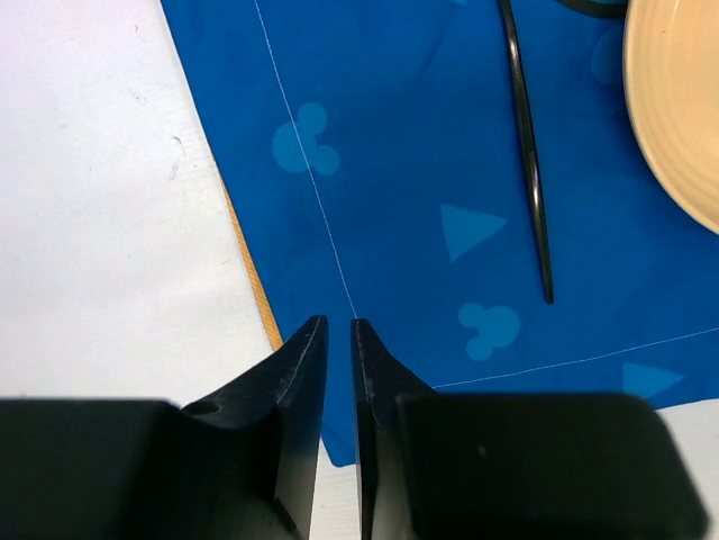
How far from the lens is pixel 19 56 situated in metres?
0.22

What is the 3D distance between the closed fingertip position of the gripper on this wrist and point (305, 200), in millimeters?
101

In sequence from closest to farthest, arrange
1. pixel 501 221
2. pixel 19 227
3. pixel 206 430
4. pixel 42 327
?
1. pixel 206 430
2. pixel 501 221
3. pixel 19 227
4. pixel 42 327

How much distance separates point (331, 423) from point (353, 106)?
18.6 centimetres

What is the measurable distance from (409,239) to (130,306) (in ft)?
0.56

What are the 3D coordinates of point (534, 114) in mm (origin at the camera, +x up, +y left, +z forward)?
(78, -85, 208)

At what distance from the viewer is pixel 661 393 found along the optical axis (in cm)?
25.1

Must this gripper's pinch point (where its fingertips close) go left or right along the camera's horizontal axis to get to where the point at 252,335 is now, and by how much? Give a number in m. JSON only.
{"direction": "left", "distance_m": 0.056}

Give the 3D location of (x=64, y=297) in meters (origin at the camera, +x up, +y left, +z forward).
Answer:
(-0.012, 0.176, 0.263)

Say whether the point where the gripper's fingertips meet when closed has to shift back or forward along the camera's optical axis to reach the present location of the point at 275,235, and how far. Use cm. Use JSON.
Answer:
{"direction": "forward", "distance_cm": 8.8}

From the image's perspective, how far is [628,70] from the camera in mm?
177

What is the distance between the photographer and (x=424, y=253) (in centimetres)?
23.4

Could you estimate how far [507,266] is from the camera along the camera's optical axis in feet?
0.77

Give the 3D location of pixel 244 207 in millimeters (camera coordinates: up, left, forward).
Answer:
(37, 59, 233)

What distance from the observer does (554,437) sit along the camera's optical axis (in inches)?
1.29

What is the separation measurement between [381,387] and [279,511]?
29 mm

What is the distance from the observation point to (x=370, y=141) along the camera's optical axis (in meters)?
0.22

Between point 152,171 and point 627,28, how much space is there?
22.9 centimetres

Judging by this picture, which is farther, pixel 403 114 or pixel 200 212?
pixel 200 212

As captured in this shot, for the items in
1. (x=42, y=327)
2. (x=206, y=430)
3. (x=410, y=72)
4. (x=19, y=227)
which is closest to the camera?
(x=206, y=430)

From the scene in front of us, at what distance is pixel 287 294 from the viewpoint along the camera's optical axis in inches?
9.77

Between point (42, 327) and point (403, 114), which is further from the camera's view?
point (42, 327)

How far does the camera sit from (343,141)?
0.716 ft

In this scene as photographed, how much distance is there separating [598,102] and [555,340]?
0.407 feet

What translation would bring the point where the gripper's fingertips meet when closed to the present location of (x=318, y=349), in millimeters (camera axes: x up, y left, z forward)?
(-3, 5, -24)

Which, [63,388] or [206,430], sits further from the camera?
[63,388]

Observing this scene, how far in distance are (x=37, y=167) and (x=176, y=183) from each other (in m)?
0.08
